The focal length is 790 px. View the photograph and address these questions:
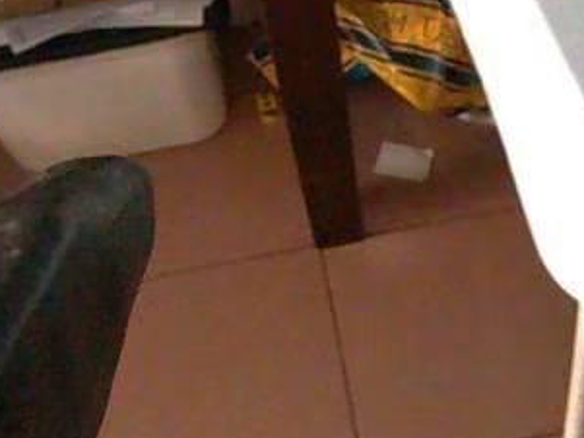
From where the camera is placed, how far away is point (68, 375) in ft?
0.252

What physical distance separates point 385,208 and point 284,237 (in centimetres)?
12.5

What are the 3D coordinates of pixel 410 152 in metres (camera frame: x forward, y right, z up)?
(0.965, 0.146, 0.082)

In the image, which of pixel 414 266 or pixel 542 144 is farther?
pixel 414 266

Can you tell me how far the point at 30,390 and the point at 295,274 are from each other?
855mm

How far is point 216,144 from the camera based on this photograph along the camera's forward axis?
103.5 cm

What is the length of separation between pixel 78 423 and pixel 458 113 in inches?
32.27

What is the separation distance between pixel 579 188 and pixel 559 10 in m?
0.038

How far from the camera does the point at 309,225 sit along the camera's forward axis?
95.2 centimetres

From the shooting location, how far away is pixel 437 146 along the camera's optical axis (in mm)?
979

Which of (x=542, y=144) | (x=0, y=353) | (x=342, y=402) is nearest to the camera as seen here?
(x=0, y=353)

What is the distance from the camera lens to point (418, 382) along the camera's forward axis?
841mm

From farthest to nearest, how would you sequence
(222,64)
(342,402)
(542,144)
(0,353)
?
(222,64)
(342,402)
(542,144)
(0,353)

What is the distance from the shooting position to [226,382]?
0.873 meters

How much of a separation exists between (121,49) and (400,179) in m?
0.360

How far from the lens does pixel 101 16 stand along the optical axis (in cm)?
86.2

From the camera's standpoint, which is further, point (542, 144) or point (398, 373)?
point (398, 373)

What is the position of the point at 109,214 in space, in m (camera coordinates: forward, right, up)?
(0.087, -0.020, 0.001)

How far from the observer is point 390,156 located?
965 millimetres

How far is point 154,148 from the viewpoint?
1032mm

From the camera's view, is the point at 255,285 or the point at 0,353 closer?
the point at 0,353

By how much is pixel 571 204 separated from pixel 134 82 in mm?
815

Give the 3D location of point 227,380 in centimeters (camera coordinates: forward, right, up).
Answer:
(87.4, -6.8, -17.4)
